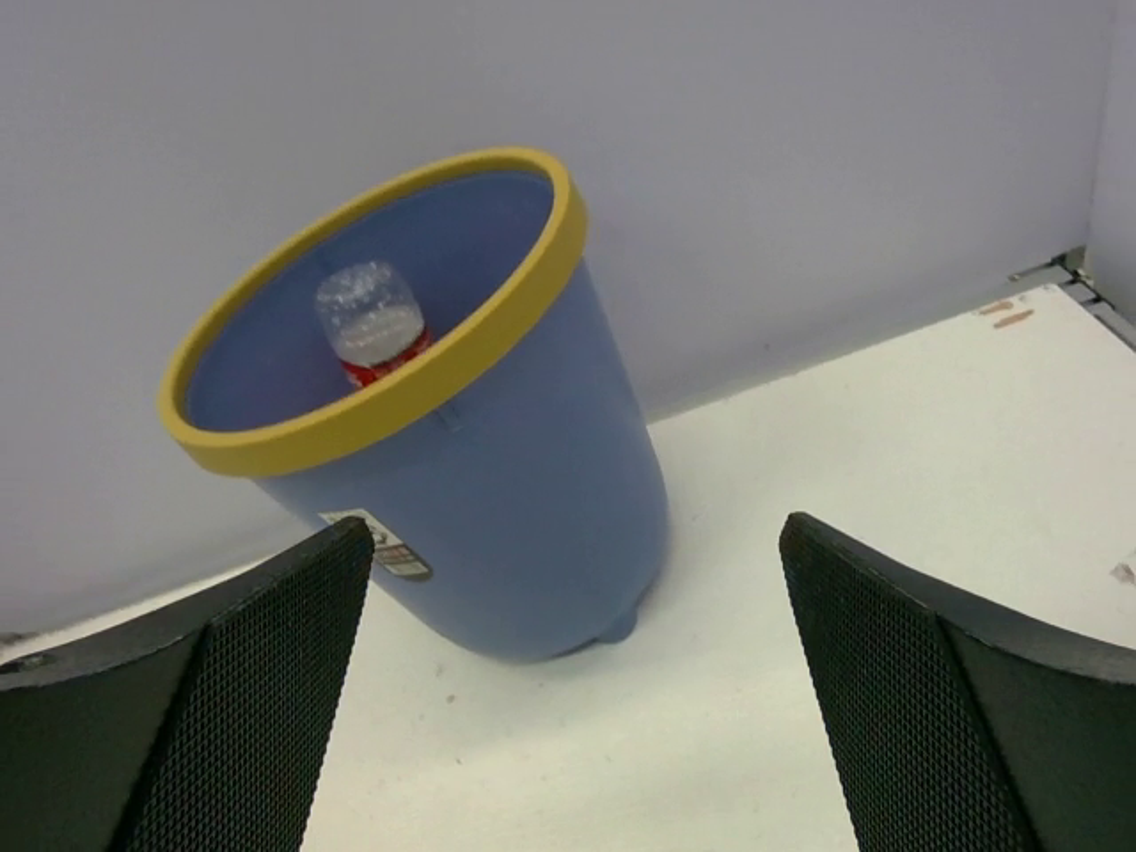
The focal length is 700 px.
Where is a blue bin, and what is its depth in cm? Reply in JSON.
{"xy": [494, 462], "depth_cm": 33.5}
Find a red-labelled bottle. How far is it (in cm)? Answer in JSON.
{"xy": [368, 311], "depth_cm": 43.8}
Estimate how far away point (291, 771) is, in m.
0.109
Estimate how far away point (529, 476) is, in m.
0.353
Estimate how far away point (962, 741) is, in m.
0.081
